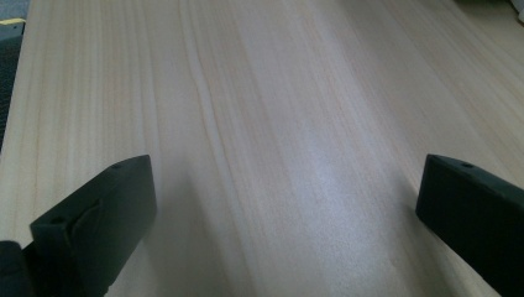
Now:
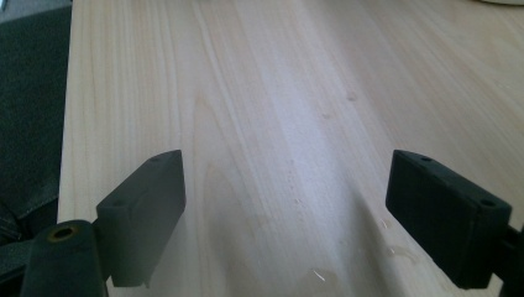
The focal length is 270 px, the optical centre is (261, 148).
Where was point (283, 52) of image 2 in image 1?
[320, 137]
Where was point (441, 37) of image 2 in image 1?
out of view
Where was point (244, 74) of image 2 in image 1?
[263, 176]
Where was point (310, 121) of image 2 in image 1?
[370, 269]
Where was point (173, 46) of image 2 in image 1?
[159, 122]
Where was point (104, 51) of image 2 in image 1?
[58, 128]
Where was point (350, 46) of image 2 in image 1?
[416, 128]
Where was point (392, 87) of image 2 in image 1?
hidden
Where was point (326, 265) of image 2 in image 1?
out of view
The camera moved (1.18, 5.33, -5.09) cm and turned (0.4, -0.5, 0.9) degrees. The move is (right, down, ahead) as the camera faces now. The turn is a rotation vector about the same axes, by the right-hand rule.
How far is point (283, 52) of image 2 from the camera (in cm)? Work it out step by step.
Match in image 1: (320, 137)
Lens distortion: small
With the camera's turn undone = (320, 137) rotated by (-0.4, 0.5, -0.9) degrees = (322, 138)
Parallax in y = 138 - 52 = 86 px
Pixels from centre = 138 - 148 = -10 px
Depth = (focal length · move down - pixels from centre · move ahead) / parallax = (270 · 5.33 - (-10) · (-5.09)) / 86 = (1439.1 - 50.9) / 86 = 1388.2 / 86 = 16.1 cm
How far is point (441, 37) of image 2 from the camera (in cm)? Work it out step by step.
Match in image 1: out of view, so can't triangulate
Depth by eye ≈ 16.4 cm
